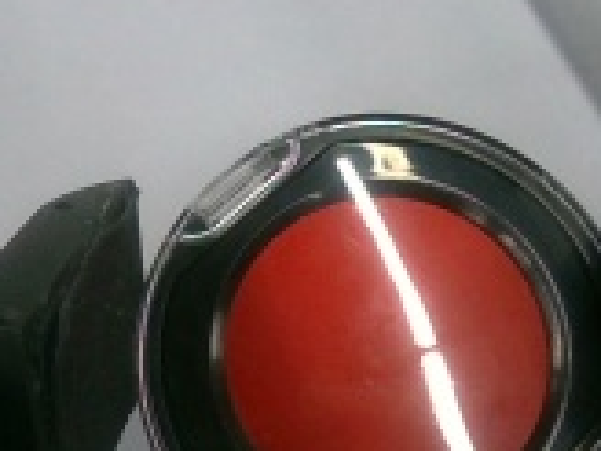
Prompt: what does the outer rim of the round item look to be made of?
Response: It looks like clear, shiny plastic.

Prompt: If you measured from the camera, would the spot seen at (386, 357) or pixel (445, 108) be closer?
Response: spot seen at (386, 357)

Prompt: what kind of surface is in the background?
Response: A plain, light grey surface

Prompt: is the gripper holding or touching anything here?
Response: The dark finger at the left is right up against the rim of the round compact-like item, but it's not clear that it's gripping it.

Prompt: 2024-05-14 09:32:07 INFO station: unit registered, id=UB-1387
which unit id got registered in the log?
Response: UB-1387

